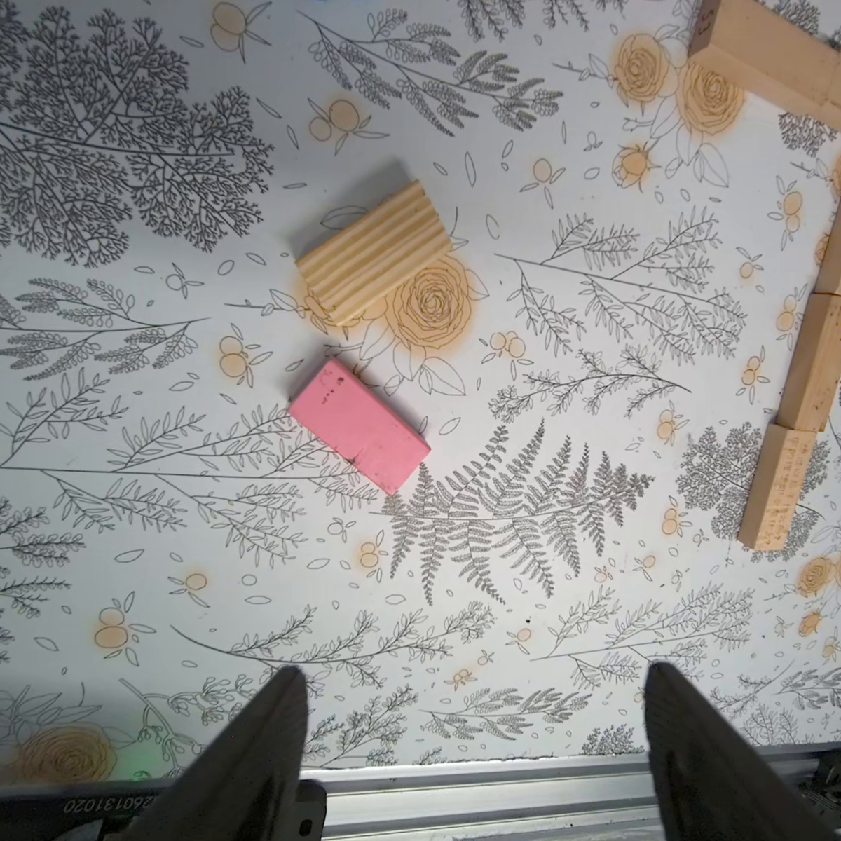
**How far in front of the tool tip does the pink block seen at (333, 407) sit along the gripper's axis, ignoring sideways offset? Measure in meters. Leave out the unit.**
0.123

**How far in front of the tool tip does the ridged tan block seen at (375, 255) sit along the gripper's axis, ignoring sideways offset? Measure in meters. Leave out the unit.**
0.141

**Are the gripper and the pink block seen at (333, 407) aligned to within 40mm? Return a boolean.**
false

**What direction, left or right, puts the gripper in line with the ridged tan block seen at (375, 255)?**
left

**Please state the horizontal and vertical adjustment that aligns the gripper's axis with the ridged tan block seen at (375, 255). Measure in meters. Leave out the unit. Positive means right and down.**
[-0.039, -0.056]

